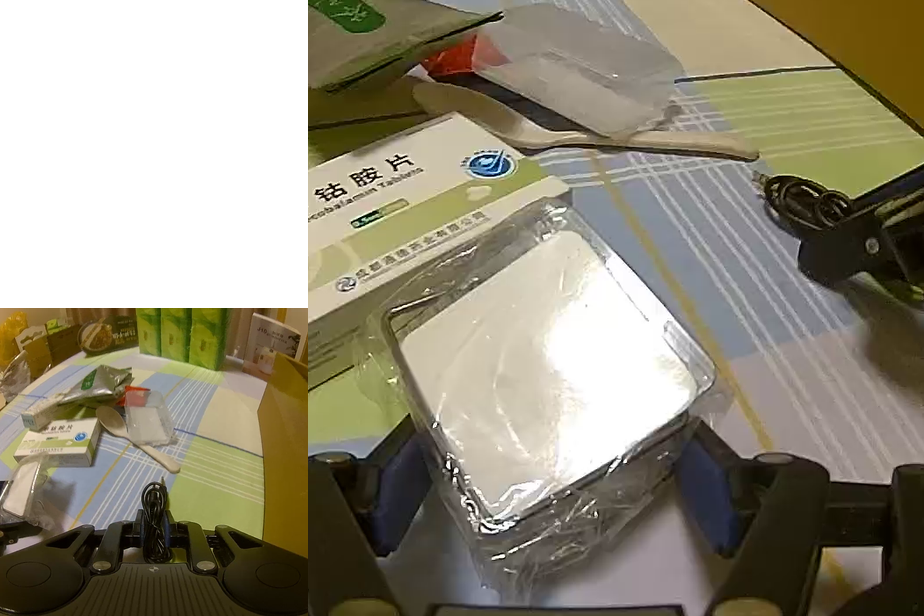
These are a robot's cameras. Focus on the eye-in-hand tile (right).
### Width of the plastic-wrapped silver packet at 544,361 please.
6.1 centimeters

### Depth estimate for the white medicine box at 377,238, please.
20.0 centimeters

